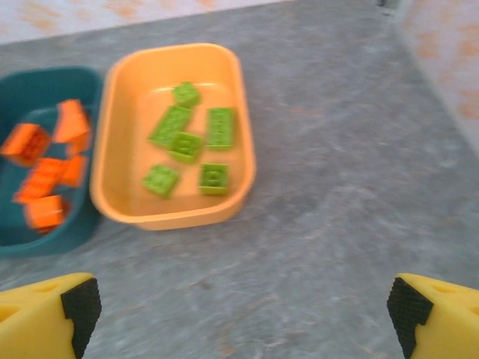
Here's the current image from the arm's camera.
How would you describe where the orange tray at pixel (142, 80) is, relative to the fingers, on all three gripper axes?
The fingertips need to go 14.0cm to the left, 1.6cm up and 35.6cm forward.
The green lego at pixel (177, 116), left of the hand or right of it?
Left, as far as I can tell.
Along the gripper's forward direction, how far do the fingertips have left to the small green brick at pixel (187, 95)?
Roughly 34.4cm.
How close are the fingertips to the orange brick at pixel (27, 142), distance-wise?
I estimate 40.6cm.
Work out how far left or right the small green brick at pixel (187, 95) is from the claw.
Around 7.7cm to the left.
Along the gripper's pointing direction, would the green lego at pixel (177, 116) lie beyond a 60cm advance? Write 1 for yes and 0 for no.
0
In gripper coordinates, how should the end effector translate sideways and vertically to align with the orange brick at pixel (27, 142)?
Aligning the claw with the orange brick at pixel (27, 142) in the gripper's own frame takes 28.0cm to the left and 5.2cm down.
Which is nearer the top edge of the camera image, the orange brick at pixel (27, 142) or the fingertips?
The orange brick at pixel (27, 142) is nearer the top of the camera image than the fingertips.
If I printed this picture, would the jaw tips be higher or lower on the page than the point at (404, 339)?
The jaw tips are higher in the picture.
